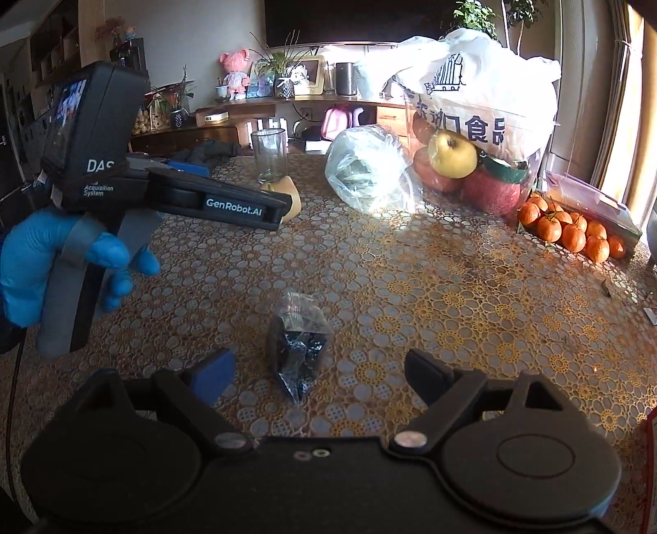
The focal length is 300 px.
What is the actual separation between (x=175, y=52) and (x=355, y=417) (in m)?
2.666

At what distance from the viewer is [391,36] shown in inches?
48.64

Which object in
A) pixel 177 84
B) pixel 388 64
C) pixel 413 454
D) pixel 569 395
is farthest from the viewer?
pixel 177 84

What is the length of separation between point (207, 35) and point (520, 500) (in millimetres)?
2484

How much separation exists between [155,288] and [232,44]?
211.8 centimetres

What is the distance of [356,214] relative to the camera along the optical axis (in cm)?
36.1

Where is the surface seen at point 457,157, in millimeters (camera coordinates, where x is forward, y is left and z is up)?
(320, -162, 147)

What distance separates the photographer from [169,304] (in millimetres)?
247

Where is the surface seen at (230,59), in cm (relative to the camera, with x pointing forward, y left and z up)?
(159.7, 61.1, 148.3)

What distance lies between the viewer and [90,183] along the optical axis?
10.9 cm

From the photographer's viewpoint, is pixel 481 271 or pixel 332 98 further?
pixel 332 98

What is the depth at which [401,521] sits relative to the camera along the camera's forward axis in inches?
1.42

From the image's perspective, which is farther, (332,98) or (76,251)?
(332,98)

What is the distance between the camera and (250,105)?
5.326ft

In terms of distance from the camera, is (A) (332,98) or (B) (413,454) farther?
(A) (332,98)

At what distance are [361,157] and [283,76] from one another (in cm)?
164.9

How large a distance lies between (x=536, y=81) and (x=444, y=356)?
0.339m

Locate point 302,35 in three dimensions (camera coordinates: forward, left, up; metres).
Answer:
(1.372, 0.114, 1.437)

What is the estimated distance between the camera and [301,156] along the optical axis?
1.804 feet

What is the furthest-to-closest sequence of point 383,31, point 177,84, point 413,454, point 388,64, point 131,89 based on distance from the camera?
point 177,84
point 383,31
point 388,64
point 131,89
point 413,454

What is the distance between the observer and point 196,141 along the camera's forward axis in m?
1.802

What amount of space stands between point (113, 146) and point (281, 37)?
6.287 ft

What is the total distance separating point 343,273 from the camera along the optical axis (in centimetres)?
27.4
